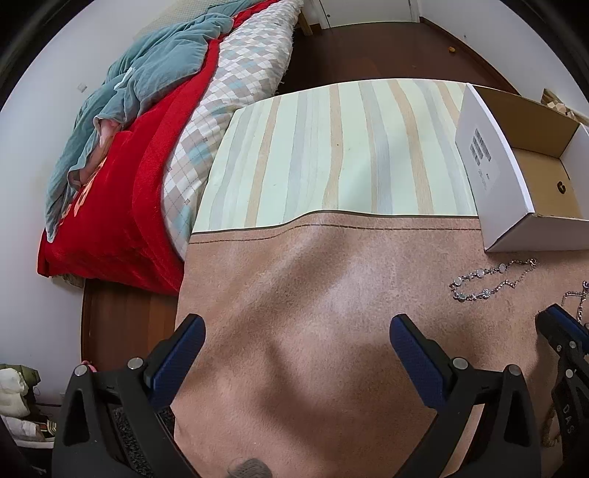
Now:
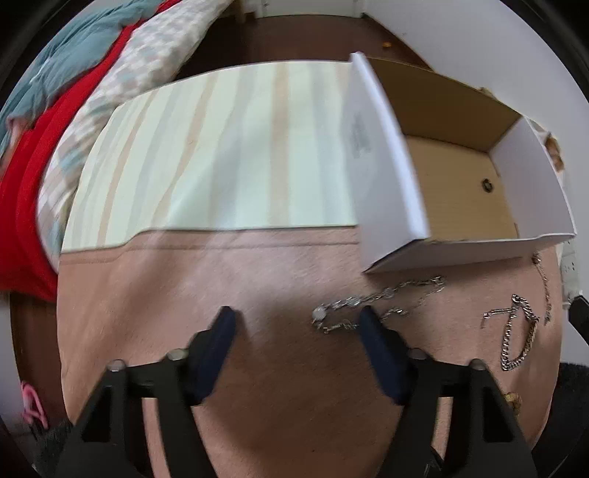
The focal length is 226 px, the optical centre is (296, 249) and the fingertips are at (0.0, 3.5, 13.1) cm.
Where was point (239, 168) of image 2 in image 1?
[390, 168]
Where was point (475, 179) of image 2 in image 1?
[553, 182]
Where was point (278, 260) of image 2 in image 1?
[428, 240]
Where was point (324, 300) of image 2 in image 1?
[461, 272]
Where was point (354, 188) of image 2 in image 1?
[476, 188]
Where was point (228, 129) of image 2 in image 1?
[373, 136]
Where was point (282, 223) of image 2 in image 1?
[428, 212]
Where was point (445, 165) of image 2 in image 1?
[532, 171]
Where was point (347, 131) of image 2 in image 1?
[465, 143]
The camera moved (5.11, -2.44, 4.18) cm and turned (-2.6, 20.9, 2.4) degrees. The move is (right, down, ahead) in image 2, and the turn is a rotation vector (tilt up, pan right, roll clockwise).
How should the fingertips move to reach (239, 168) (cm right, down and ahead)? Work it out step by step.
Same point in image 1: (390, 168)
Lens distortion: too large to triangulate
Depth ≈ 14.9 cm
Right of the camera ≈ -4.0 cm
Down from the camera ≈ -5.8 cm
From the fingertips = (right, down, depth) - fingertips = (-4.0, -5.8, 14.9) - (0.0, 3.5, 13.1) = (-4.0, -9.3, 1.8) cm
Between the fingers? no
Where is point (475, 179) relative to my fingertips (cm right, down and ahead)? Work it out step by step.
Same point in image 1: (553, 182)
Lens distortion: too large to triangulate
Depth ≈ 15.3 cm
Right of the camera ≈ 16.7 cm
Down from the camera ≈ -6.5 cm
From the fingertips = (right, down, depth) - fingertips = (16.7, -6.5, 15.3) - (0.0, 3.5, 13.1) = (16.7, -10.0, 2.2) cm
Between the fingers? no
